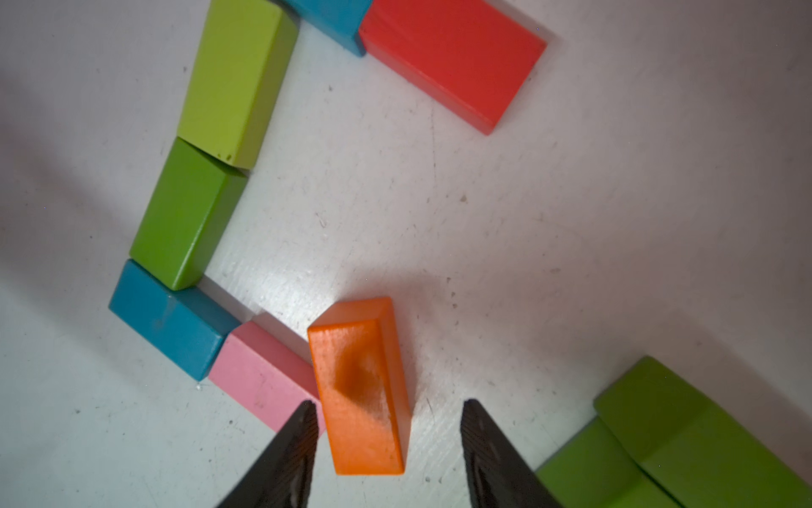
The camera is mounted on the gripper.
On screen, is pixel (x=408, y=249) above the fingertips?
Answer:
Yes.
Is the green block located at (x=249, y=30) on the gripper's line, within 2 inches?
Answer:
No.
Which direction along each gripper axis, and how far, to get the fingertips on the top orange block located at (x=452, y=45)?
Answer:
The hand-frame displacement from the fingertips to the top orange block located at (x=452, y=45) is 0.8 inches right, 4.1 inches up and 2.3 inches forward.
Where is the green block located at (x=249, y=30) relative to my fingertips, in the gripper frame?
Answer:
Measured from the fingertips in the gripper's frame, the green block located at (x=249, y=30) lies 2.3 inches left, 4.4 inches up and 2.9 inches forward.
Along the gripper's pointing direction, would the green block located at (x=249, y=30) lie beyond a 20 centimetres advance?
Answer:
No.
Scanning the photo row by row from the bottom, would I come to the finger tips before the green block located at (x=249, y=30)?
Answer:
Yes.
